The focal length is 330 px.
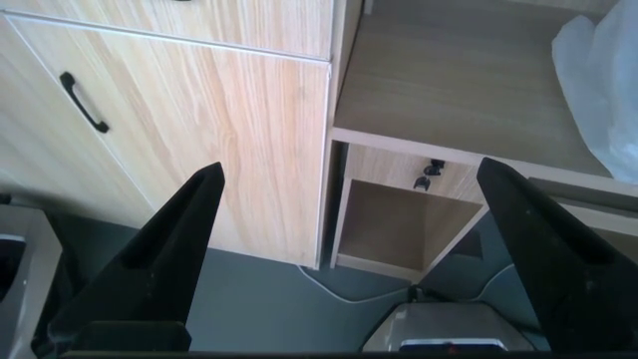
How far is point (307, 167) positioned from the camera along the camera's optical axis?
60.6cm

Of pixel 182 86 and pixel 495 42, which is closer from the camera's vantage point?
pixel 182 86

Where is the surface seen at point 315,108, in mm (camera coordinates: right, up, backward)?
(-7, 114, -484)

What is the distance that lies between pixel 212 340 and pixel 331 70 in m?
0.898

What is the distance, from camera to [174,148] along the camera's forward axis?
2.096 feet

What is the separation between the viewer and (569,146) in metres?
0.514

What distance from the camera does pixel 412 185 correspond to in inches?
23.73

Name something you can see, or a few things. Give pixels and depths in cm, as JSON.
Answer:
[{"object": "counter", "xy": [400, 229], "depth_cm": 109.1}, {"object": "black handle", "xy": [69, 82], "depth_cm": 52.6}, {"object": "small black latch", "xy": [430, 172], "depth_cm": 54.0}]

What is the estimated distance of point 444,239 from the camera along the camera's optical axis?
857 mm

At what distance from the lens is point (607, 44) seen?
0.519 meters

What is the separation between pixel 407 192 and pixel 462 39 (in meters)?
0.593

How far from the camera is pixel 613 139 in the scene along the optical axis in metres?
0.455

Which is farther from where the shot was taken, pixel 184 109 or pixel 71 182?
pixel 71 182

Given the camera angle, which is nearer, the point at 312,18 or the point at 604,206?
the point at 312,18

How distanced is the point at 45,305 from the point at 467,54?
1.176 meters

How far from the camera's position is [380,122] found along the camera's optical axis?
1.703ft

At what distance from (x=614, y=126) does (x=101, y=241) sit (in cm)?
136.9

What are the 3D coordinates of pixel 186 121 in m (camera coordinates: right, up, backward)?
(-0.227, 0.112, -0.564)
